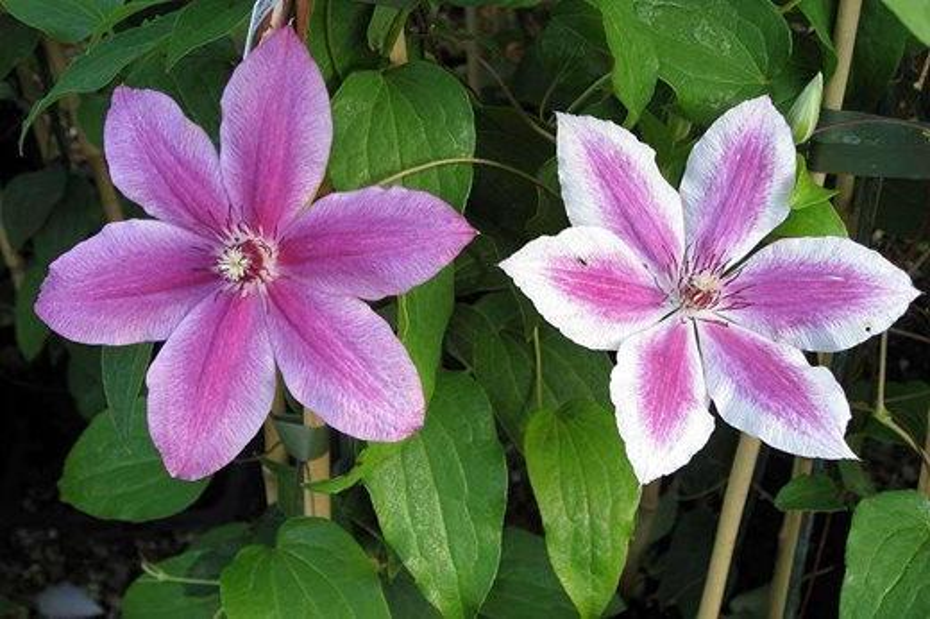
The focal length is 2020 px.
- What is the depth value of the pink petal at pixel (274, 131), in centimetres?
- 64.6 cm, roughly.
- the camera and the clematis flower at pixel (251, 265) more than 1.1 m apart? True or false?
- false
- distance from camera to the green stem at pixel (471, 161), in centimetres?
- Maybe 69.0 cm.
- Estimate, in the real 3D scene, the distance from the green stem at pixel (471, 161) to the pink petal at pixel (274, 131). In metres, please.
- Straight line: 0.077 m.
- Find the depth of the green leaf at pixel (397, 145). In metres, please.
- That's 0.696 m.
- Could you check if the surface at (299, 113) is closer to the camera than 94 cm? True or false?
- true
